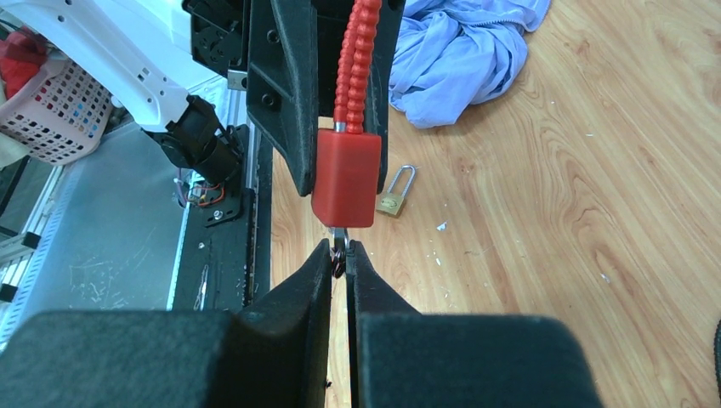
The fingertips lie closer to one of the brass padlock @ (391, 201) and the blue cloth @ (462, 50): the brass padlock.
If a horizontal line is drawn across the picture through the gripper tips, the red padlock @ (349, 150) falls above it.
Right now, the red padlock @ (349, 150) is 5 centimetres from the gripper tips.
